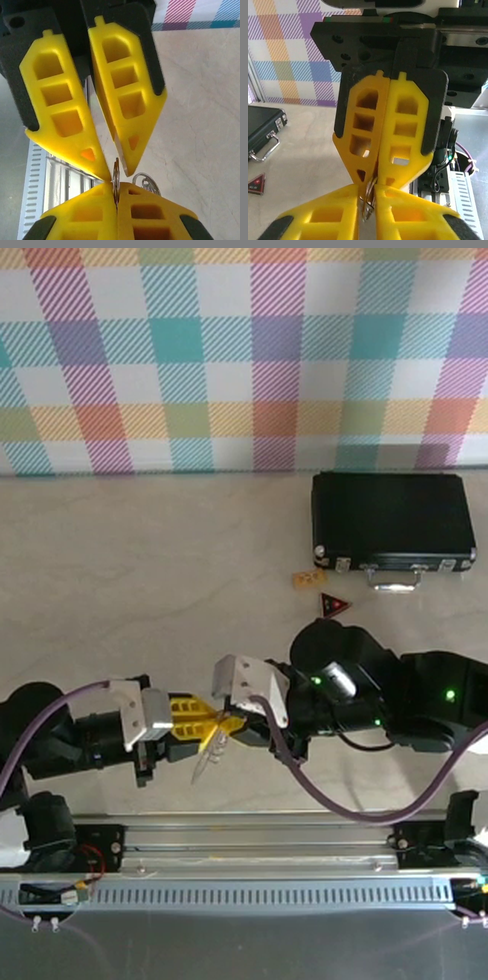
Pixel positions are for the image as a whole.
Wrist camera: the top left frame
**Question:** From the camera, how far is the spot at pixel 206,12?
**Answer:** About 65.5 cm from the camera.

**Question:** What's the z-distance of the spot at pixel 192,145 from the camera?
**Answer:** Approximately 43.6 cm.

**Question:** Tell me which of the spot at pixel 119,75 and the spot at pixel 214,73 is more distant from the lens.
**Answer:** It would be the spot at pixel 214,73.

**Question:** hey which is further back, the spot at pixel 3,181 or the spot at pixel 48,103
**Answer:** The farther one is the spot at pixel 3,181.

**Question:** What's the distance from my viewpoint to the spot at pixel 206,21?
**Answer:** Maybe 68.7 cm.

